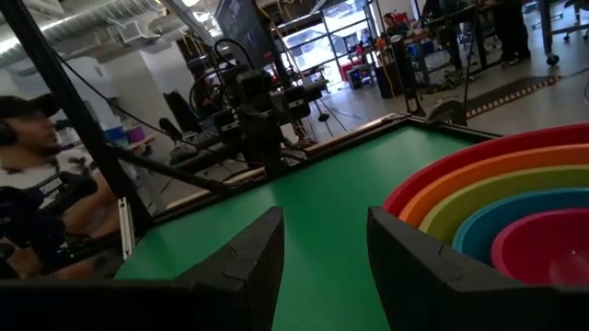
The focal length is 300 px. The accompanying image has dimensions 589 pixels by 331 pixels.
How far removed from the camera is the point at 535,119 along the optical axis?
2106mm

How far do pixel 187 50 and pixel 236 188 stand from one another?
14.370ft

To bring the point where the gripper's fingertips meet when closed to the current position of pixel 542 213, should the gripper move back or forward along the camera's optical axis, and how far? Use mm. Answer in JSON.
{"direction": "forward", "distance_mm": 120}

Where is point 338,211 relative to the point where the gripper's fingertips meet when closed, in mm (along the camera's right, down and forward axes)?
(57, 52, 367)

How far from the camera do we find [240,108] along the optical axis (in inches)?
22.30

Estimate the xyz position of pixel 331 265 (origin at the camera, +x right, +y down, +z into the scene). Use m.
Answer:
(0.043, 0.118, 0.358)

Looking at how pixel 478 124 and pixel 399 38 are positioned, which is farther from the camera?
pixel 399 38

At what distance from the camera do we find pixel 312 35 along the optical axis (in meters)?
4.243

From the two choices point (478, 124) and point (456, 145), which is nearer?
point (456, 145)

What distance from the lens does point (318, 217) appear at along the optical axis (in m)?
0.477

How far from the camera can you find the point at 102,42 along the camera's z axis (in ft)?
12.085

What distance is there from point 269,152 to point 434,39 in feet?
11.994

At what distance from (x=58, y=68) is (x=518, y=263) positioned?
0.803 m

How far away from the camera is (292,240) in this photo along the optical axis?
0.438 metres

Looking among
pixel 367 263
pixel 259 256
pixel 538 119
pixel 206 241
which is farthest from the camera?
pixel 538 119

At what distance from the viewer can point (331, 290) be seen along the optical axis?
320 millimetres

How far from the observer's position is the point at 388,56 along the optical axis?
11.783ft

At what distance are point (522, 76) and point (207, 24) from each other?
3651 mm

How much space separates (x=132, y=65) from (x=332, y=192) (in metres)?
4.571

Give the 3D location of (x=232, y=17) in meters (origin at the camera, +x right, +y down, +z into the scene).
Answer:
(-0.278, -0.652, 1.301)

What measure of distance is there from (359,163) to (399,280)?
0.573m

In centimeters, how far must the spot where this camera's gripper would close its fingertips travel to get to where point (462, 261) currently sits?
5.1

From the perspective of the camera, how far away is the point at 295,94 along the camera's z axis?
23.75 inches

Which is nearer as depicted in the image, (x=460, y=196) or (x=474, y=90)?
(x=460, y=196)

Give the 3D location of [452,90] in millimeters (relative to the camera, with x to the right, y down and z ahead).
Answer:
(1706, -833, 3239)

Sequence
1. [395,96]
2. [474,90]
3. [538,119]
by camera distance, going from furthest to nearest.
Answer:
1. [395,96]
2. [474,90]
3. [538,119]

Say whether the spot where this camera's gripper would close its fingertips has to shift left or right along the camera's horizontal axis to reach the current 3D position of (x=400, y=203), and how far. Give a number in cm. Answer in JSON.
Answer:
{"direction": "right", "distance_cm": 8.4}
